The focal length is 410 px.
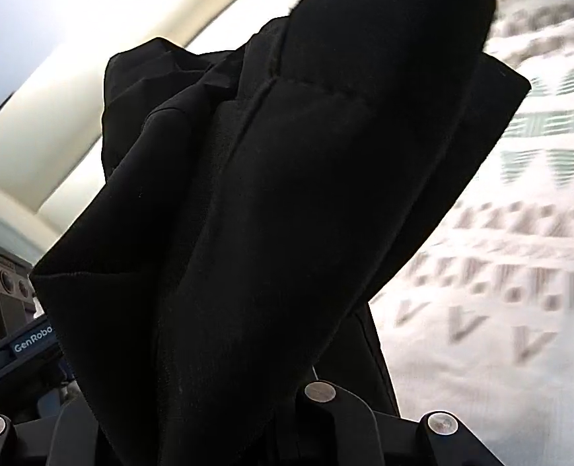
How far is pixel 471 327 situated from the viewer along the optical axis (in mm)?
389

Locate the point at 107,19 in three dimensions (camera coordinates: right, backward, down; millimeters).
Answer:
(-490, -968, -615)

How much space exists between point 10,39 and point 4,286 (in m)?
1.117

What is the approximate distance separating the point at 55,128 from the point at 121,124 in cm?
94.3

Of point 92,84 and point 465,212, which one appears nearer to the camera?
point 465,212

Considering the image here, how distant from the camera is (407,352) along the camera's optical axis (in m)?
0.423

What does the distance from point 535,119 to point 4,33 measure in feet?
4.362

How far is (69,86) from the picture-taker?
0.911 meters

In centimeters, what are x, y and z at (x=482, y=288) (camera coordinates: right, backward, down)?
(21.7, -41.0, 6.2)

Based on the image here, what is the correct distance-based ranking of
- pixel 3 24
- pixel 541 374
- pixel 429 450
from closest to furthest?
pixel 429 450 < pixel 541 374 < pixel 3 24

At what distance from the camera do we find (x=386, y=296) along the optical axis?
512 millimetres

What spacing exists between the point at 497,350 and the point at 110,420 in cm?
37.9

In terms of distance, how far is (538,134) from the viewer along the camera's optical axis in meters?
0.495

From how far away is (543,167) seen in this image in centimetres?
45.4

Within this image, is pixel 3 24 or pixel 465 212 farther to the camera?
pixel 3 24

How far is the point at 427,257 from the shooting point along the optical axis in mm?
509

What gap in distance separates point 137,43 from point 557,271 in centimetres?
110.9

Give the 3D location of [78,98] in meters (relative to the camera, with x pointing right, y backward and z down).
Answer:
(-0.534, -0.921, -0.352)

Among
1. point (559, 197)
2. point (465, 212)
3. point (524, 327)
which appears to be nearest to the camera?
point (524, 327)

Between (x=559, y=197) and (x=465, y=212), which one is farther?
(x=465, y=212)

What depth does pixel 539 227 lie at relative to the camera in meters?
0.406

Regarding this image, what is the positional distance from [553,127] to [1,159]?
1151 mm

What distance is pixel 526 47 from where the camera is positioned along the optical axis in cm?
57.7
